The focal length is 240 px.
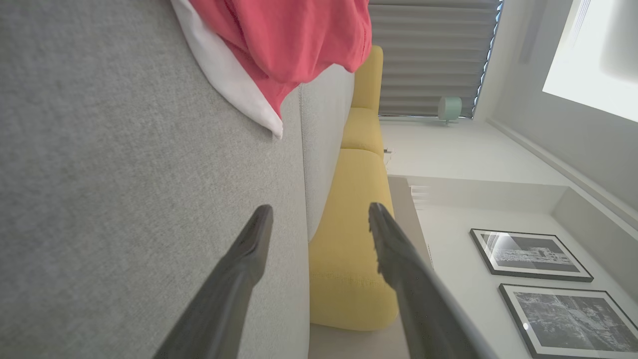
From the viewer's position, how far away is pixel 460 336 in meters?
0.054

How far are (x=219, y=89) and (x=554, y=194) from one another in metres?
2.647

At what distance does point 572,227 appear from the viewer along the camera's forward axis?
178.2 centimetres

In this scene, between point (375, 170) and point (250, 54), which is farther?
point (375, 170)

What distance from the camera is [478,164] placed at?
220.1cm

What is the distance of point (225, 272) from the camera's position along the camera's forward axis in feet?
0.234

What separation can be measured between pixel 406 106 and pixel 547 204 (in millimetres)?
2196

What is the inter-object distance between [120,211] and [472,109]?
4258 mm

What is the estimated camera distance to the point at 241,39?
14.2 centimetres

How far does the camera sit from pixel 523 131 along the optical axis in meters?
2.767

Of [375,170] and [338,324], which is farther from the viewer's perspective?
[375,170]

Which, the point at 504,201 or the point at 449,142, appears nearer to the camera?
the point at 504,201

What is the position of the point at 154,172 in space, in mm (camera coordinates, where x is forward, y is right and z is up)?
(122, -84, 9)

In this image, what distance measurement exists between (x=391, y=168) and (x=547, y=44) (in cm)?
227.0

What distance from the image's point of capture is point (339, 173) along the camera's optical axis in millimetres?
1388

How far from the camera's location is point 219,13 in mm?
125

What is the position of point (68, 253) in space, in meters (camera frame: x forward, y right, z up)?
(0.089, -0.097, -0.024)
